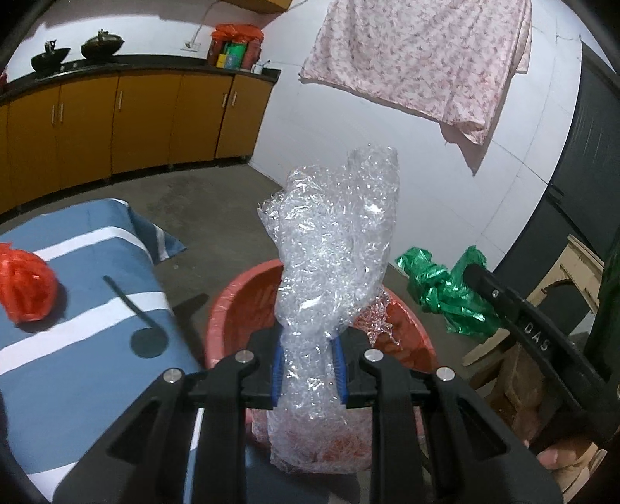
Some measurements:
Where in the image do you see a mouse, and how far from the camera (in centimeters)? The camera can't see the mouse from here.
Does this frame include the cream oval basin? No
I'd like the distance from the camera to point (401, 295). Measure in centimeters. 121.0cm
